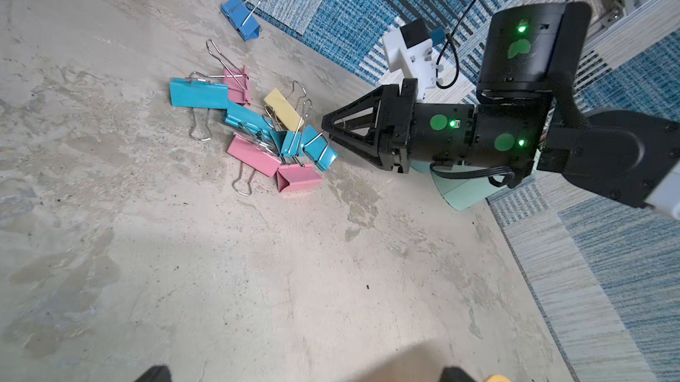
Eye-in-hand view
- Would the NumPy slice img[:, :img.shape[1] // 2] include the binder clip seen at [233, 9]? Answer in JSON.
- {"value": "yes"}
- If the photo is cropped starting at the upper edge, would the pink clip seen at [297, 177] be removed before the binder clip seen at [233, 9]? Answer in JSON.
- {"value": "no"}
- If a gradient fades the image to black at its bottom edge, which of the pink clip seen at [297, 177] or the binder clip seen at [233, 9] would be dimmed more? Answer in JSON.
- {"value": "the pink clip"}
- To fix the centring error on the binder clip seen at [233, 9], should the camera be rotated right or left? Answer in JSON.
- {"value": "left"}
